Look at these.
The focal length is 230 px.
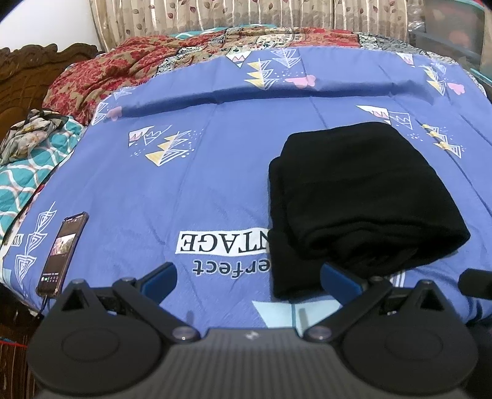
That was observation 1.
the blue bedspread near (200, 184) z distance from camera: 34 cm.
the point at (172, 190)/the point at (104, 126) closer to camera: The point at (172, 190).
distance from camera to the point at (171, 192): 33 cm.
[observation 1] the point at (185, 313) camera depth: 20 cm.
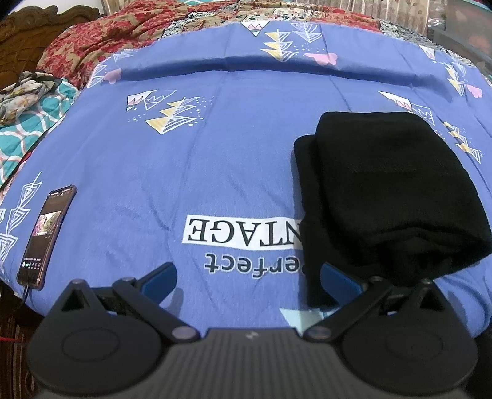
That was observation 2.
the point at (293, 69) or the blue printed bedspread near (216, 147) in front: The blue printed bedspread near (216, 147).
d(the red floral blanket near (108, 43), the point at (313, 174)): 89 cm.
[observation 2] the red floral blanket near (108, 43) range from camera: 54 cm.
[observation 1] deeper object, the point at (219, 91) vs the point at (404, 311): The point at (219, 91).
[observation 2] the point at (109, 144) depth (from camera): 32 cm.
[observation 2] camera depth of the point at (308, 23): 47 cm.
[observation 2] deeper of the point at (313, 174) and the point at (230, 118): The point at (230, 118).
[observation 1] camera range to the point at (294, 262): 19 cm.
